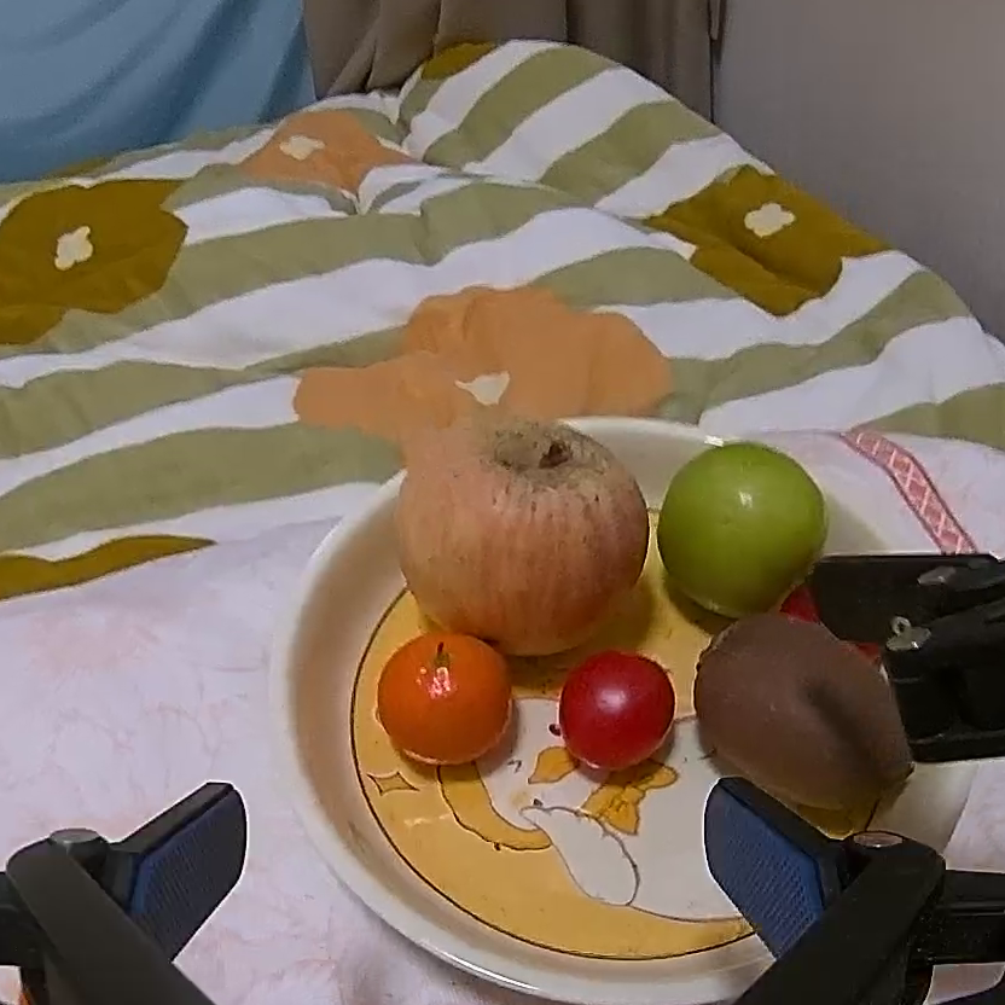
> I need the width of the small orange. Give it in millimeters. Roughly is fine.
36
